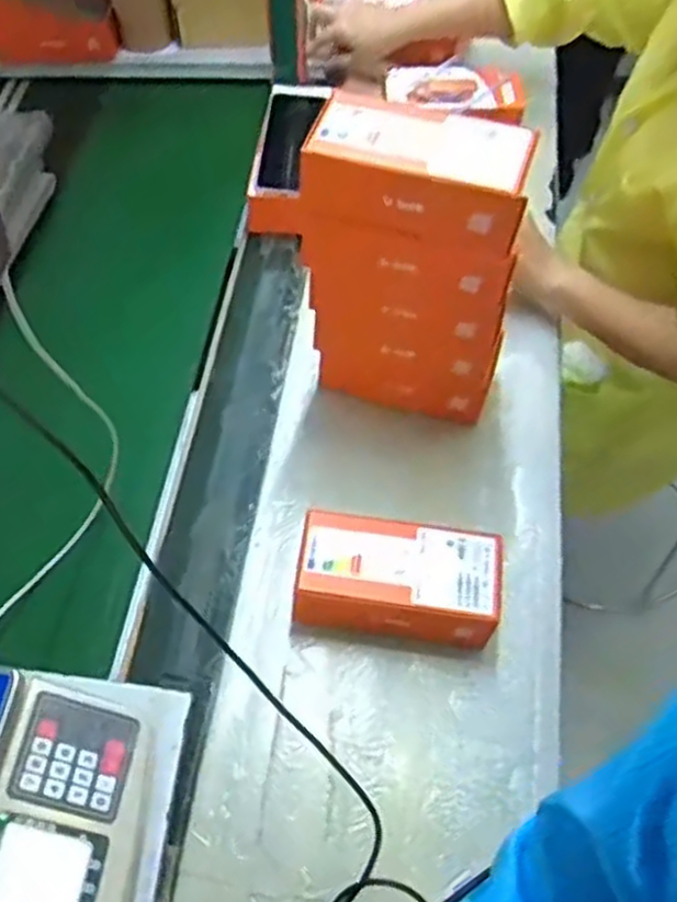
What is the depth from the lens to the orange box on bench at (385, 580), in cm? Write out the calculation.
Edge pixels: (296, 568), (502, 599)
True span parallel to the image plane ≈ 19.3 cm
Apparent span = sqrt((502 - 296)^2 + (599 - 568)^2) = 208 px
Focal length ≈ 800 px
Depth = focal length * true span / apparent span = 800 * 19.3 / 208 = 74.2 cm
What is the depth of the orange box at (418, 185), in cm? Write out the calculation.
Edge pixels: (300, 157), (526, 198)
True span parallel to the image plane ≈ 19.4 cm
Apparent span = sqrt((526 - 300)^2 + (198 - 157)^2) = 230 px
Depth = focal length * true span / apparent span = 800 * 19.4 / 230 = 67.5 cm
